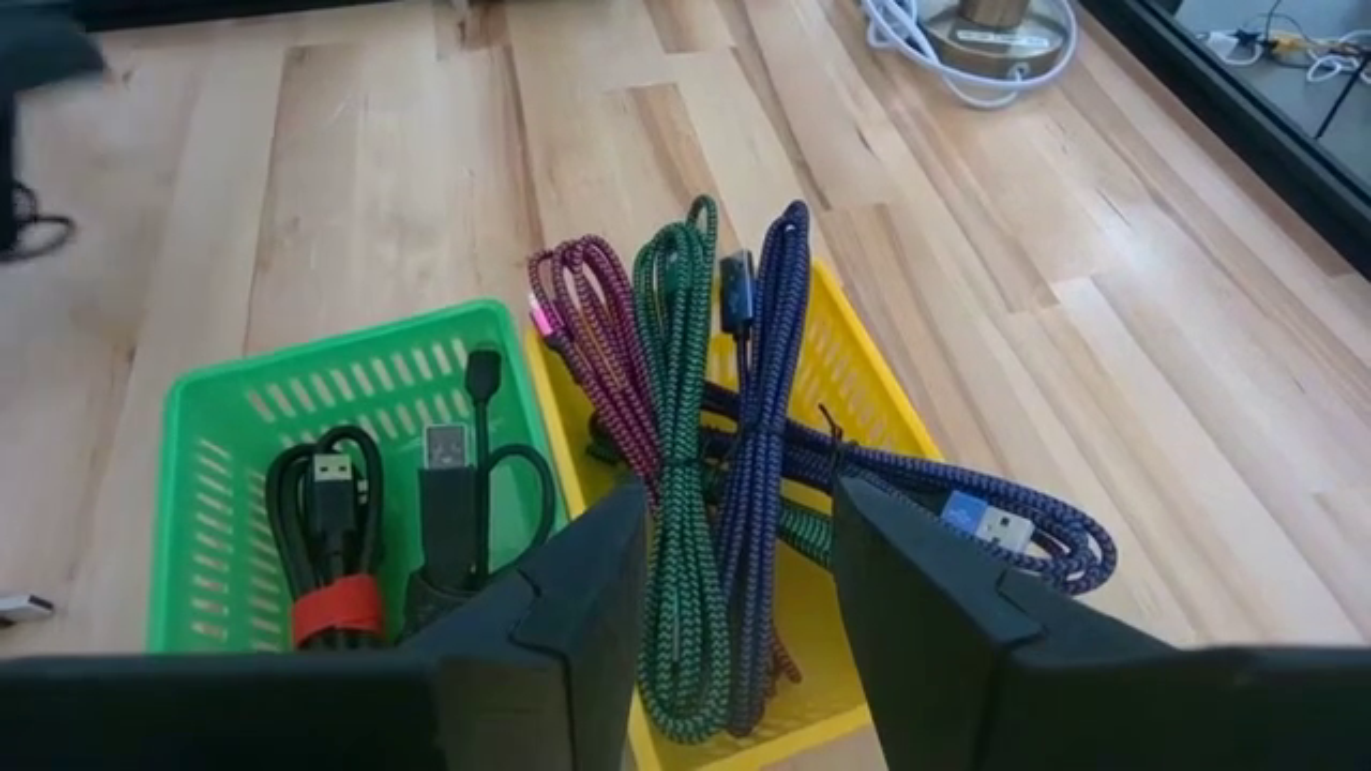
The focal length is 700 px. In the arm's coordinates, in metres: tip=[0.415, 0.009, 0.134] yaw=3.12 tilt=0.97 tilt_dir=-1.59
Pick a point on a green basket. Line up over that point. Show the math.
Green basket: at (373, 378)
Going straight down, the gripper lands at: (720, 658)
Offset right in the picture ≈ -0.121 m
Offset up in the picture ≈ 0.098 m
Picture right, in the arm's axes = (cos(yaw), sin(yaw)) = (cos(3.12), sin(3.12)) = (-1.000, 0.022)
Picture up, in the arm's axes = (-sin(yaw), cos(yaw)) = (-0.022, -1.000)
Move = offset right × picture right + offset up × picture up = -0.121 × (-1.000, 0.022) + 0.098 × (-0.022, -1.000) = (0.119, -0.101) m
New position = tip + move = (0.415, 0.009) + (0.119, -0.101) = (0.534, -0.092) m
Length of the move = √(0.119² + (-0.101)²) = 0.156 m
Lined up before moving (within 0.02 m)? 0.156 ≥ 0.02, so no
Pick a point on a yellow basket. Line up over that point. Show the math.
Yellow basket: at (845, 382)
Going straight down, the gripper lands at: (720, 658)
Offset right in the picture ≈ 0.047 m
Offset up in the picture ≈ 0.096 m
Picture right, in the arm's axes = (cos(yaw), sin(yaw)) = (cos(3.12), sin(3.12)) = (-1.000, 0.022)
Picture up, in the arm's axes = (-sin(yaw), cos(yaw)) = (-0.022, -1.000)
Move = offset right × picture right + offset up × picture up = 0.047 × (-1.000, 0.022) + 0.096 × (-0.022, -1.000) = (-0.049, -0.095) m
New position = tip + move = (0.415, 0.009) + (-0.049, -0.095) = (0.366, -0.086) m
Length of the move = √((-0.049)² + (-0.095)²) = 0.107 m
Lined up before moving (within 0.02 m)? 0.107 ≥ 0.02, so no
